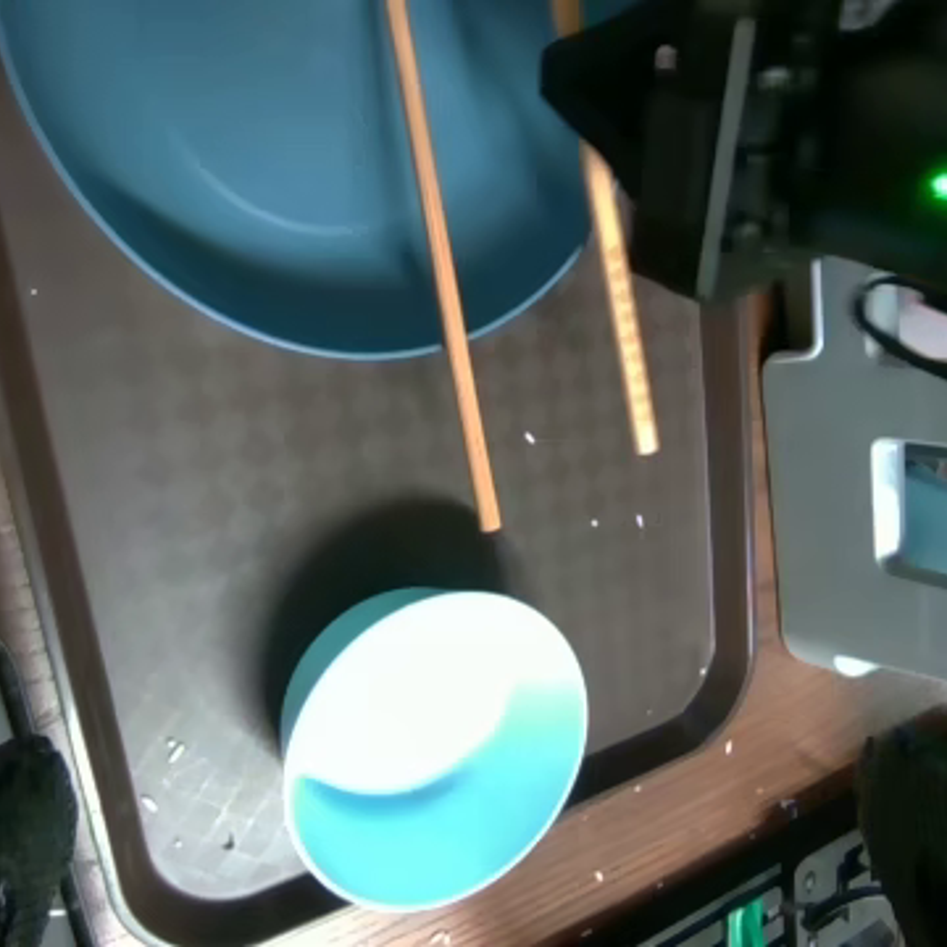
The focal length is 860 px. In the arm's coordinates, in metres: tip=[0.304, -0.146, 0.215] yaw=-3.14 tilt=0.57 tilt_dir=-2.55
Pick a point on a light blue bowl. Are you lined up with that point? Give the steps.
Light blue bowl: at (209, 106)
Where the gripper would land: (146, 485)
Gap right in the image ~ 0.023 m
Gap up in the image ~ 0.123 m
Image right, in the arm's axes = (cos(yaw), sin(yaw)) = (cos(-3.14), sin(-3.14)) = (-1.000, -0.002)
Image up, in the arm's axes = (-sin(yaw), cos(yaw)) = (0.002, -1.000)
Move = gap right * image right + gap up * image up = 0.023 * (-1.000, -0.002) + 0.123 * (0.002, -1.000) = (-0.023, -0.123) m
Goal = tip + move = (0.304, -0.146) + (-0.023, -0.123) = (0.281, -0.269) m
Distance to move = sqrt((-0.023)**2 + (-0.123)**2) = 0.125 m
Lined up (within 0.02 m)? 0.125 >= 0.02, so no
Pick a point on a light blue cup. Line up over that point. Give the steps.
Light blue cup: at (437, 687)
Where the gripper would land: (146, 485)
Gap right in the image ~ 0.108 m
Gap up in the image ~ -0.090 m
Image right, in the arm's axes = (cos(yaw), sin(yaw)) = (cos(-3.14), sin(-3.14)) = (-1.000, -0.002)
Image up, in the arm's axes = (-sin(yaw), cos(yaw)) = (0.002, -1.000)
Move = gap right * image right + gap up * image up = 0.108 * (-1.000, -0.002) + (-0.090) * (0.002, -1.000) = (-0.108, 0.090) m
Goal = tip + move = (0.304, -0.146) + (-0.108, 0.090) = (0.196, -0.056) m
Distance to move = sqrt((-0.108)**2 + 0.090**2) = 0.141 m
Lined up before the move (within 0.02 m)? 0.141 >= 0.02, so no
